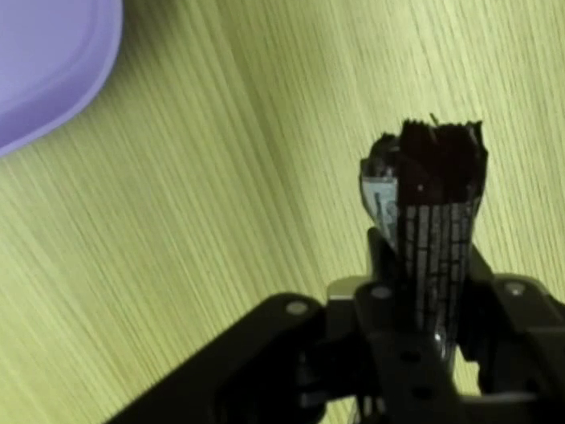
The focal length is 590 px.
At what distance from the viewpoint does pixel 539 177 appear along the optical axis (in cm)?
30.5

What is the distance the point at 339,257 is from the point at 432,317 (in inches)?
6.98

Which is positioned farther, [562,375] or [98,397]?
[98,397]

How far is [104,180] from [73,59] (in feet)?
0.201

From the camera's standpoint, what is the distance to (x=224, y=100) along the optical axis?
0.287 m

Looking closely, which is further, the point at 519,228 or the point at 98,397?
the point at 98,397

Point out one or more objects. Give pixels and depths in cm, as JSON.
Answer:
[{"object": "dark brown wrapped bar", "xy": [443, 169], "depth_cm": 13.3}]

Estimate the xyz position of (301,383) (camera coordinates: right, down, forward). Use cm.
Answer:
(0.4, 3.5, 12.1)

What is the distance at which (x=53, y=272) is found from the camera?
324mm

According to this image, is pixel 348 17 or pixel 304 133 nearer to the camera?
pixel 348 17

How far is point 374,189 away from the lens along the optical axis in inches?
5.56

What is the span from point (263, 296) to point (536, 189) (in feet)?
0.526

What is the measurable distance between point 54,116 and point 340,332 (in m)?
0.191

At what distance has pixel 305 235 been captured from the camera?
0.318 meters

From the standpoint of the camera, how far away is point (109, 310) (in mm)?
335

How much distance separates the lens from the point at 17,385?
35.5 cm

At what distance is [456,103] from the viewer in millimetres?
289

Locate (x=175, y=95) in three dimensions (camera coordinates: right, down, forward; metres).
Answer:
(-0.052, -0.057, 0.286)
